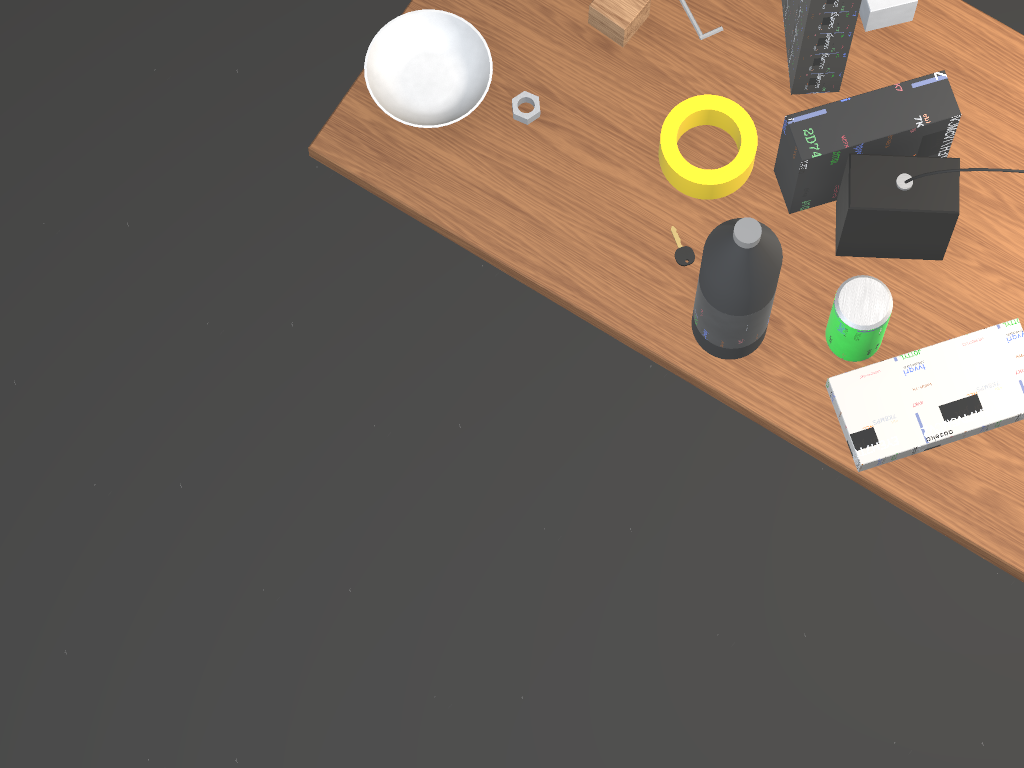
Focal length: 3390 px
The distance from the camera to the bottle @ <736, 288> comes out to 3.7 m.
The scene depth at the box @ <931, 395> is 3.9 m.
From where the picture was taken, the can @ <859, 318> is about 3.8 m away.
Relative to the camera, the key @ <682, 251> sits at a depth of 4.0 m.
From where the picture was taken, the point at <360, 48> is about 4.8 m away.
For the point at <140, 501> versus the point at <801, 23>, the deeper object is the point at <140, 501>.
